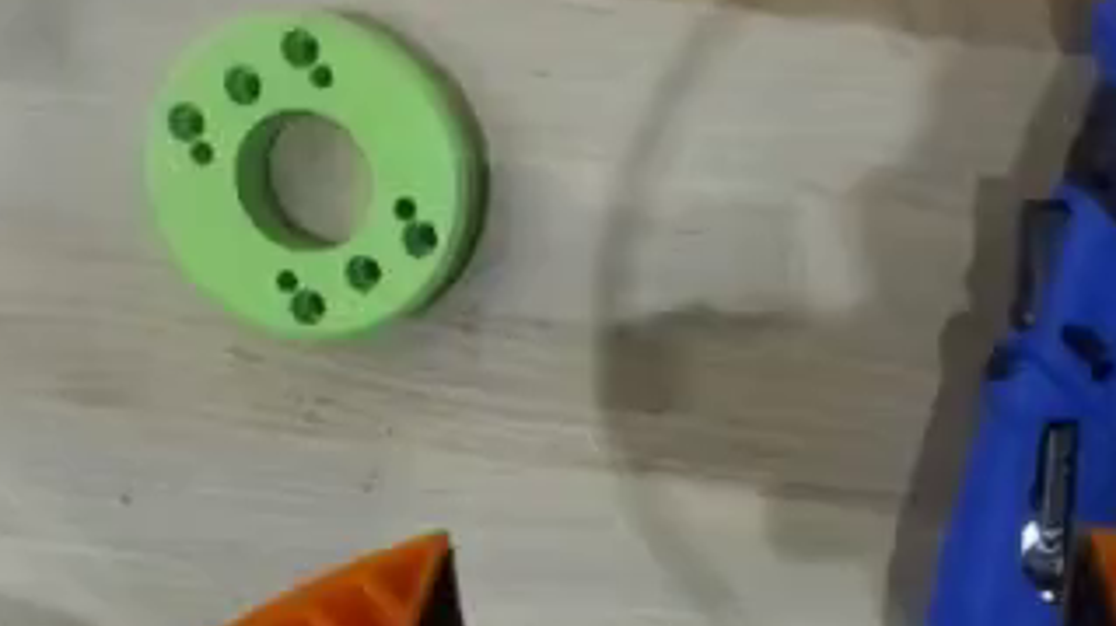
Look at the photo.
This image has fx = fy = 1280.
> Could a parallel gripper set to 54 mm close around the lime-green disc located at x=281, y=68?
No
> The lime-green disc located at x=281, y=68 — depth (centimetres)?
34.1 cm
